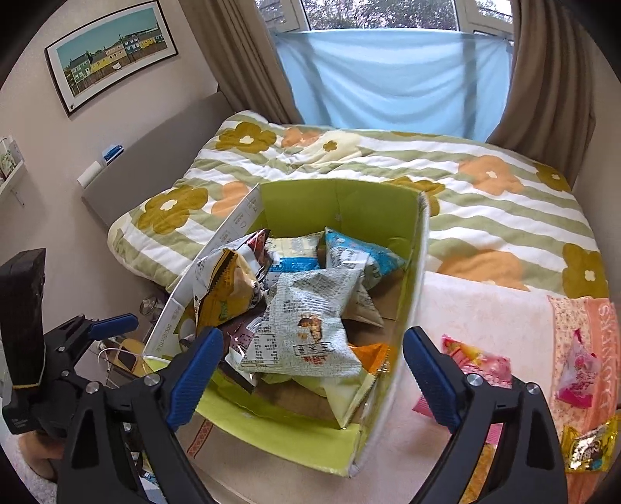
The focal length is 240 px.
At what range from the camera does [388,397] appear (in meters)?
0.140

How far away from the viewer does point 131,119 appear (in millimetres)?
773

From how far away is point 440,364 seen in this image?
81 mm

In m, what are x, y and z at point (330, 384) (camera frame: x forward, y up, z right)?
(0.215, -0.118, 0.019)

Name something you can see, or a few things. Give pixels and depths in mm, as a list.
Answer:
- flowered quilt [485, 202]: 611 mm
- white printed bag [307, 330]: 189 mm
- pink cloth [485, 310]: 268 mm
- green box [342, 209]: 341 mm

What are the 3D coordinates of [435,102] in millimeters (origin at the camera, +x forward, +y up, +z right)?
(963, 906, 692)

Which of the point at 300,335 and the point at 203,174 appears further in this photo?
the point at 203,174

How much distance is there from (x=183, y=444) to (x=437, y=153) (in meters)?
1.164

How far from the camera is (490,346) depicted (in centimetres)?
23.6

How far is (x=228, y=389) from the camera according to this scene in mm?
250

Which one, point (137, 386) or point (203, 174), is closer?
point (137, 386)

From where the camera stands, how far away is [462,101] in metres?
0.878

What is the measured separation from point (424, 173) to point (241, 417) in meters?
0.895

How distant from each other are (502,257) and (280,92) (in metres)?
1.395

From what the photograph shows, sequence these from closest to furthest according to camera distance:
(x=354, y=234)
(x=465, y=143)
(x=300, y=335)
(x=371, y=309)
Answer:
(x=300, y=335) < (x=371, y=309) < (x=354, y=234) < (x=465, y=143)

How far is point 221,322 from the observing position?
0.831 ft

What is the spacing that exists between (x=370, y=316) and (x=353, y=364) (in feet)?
0.329

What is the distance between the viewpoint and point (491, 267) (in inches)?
18.99
